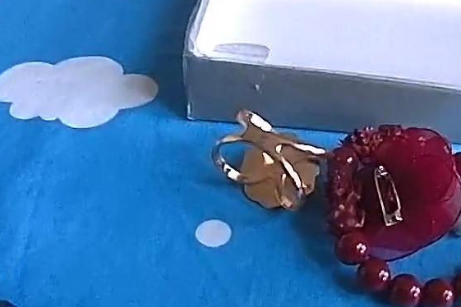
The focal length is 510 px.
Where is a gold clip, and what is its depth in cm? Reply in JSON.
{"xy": [278, 169], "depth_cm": 18.6}
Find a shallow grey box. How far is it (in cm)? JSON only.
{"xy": [314, 36], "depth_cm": 27.9}
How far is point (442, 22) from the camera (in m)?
0.303
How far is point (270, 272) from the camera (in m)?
0.167
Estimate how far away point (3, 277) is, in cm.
15.9
